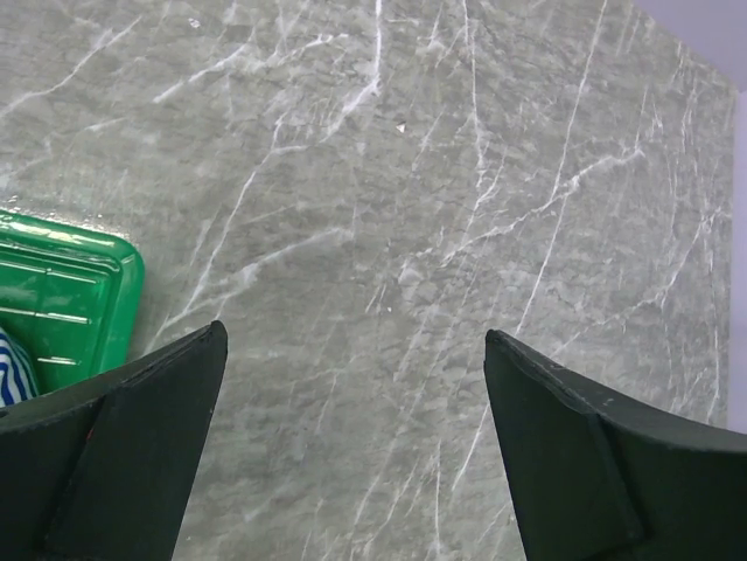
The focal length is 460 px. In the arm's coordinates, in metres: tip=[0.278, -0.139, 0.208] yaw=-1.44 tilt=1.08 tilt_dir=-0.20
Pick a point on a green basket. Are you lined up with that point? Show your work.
Green basket: pixel (71, 281)
Spot straight below the gripper: (218, 332)
Offset right in the picture ≈ -0.088 m
Offset up in the picture ≈ 0.030 m
Picture right, in the arm's axes = (cos(yaw), sin(yaw)) = (cos(-1.44), sin(-1.44)) = (0.130, -0.991)
Picture up, in the arm's axes = (-sin(yaw), cos(yaw)) = (0.991, 0.130)
Move = offset right · picture right + offset up · picture up = -0.088 · (0.130, -0.991) + 0.030 · (0.991, 0.130) = (0.018, 0.091) m
Goal = tip + move = (0.278, -0.139) + (0.018, 0.091) = (0.296, -0.048) m
Distance to move = √(0.018² + 0.091²) = 0.093 m
Lined up (within 0.02 m)? 0.093 ≥ 0.02, so no
